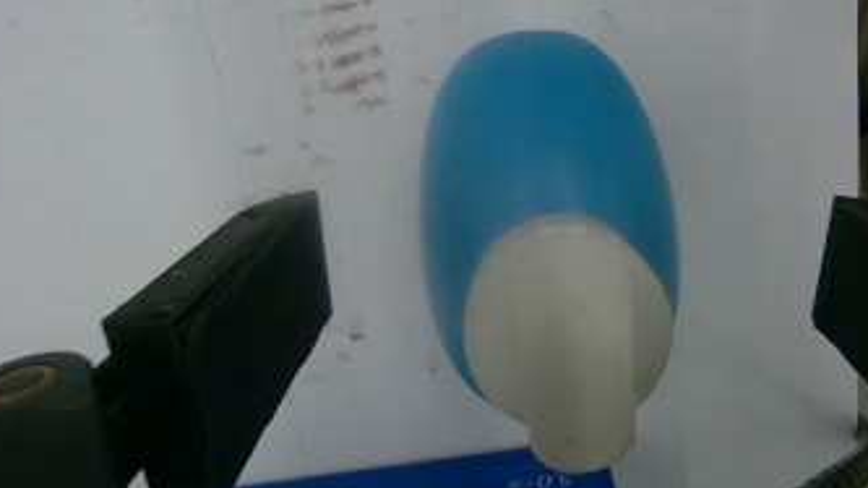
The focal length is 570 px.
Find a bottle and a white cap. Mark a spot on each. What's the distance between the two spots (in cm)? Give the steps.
Bottle: at (548, 246), depth ~ 8.6 cm
White cap: at (569, 322), depth ~ 7.9 cm
Offset in the image plane ~ 1.0 cm
Depth offset = 8.6 - 7.9 = 0.7 cm
Distance = sqrt(offset in the image plane**2 + depth offset**2) = sqrt(1.0**2 + 0.7**2) = 1.2 cm
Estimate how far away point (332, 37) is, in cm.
25.7
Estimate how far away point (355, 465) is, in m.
0.296
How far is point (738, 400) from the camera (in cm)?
29.8
